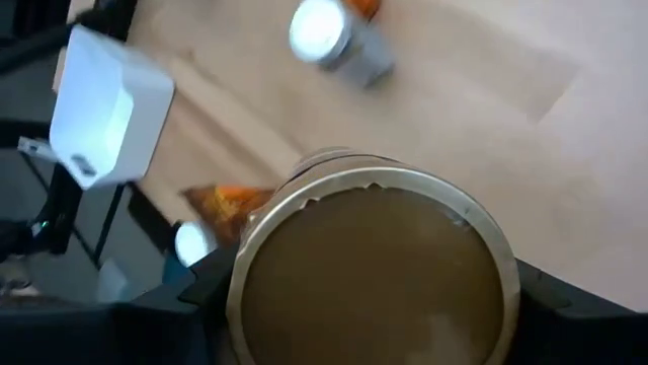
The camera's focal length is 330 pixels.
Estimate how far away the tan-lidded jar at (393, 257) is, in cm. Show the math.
Real span: about 5.9 cm
Edge pixels: (236, 257), (513, 257)
Apparent span = 513 - 236 = 277 px
Distance = focal length * real span / apparent span = 330 * 5.9 / 277 = 7.0 cm
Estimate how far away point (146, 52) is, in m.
0.500
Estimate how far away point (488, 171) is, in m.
0.281
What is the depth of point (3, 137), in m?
0.475
